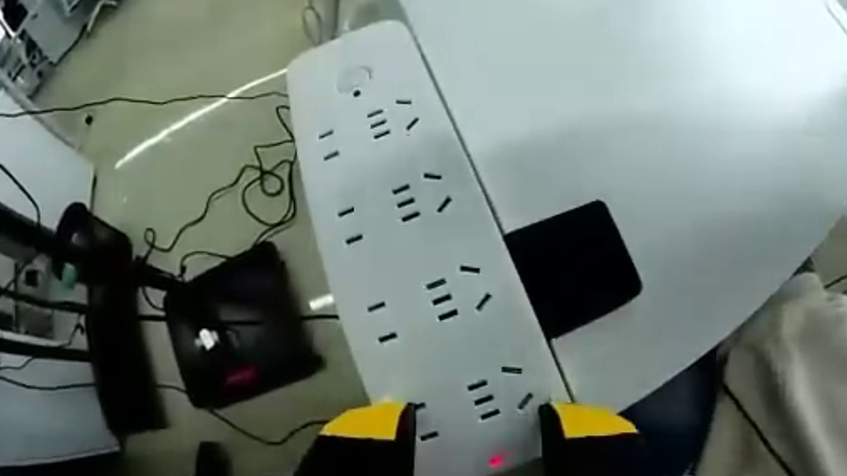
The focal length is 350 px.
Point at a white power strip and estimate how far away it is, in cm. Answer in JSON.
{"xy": [441, 332], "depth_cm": 12.9}
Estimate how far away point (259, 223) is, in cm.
88.3
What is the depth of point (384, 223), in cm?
14.0
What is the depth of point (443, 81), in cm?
17.7
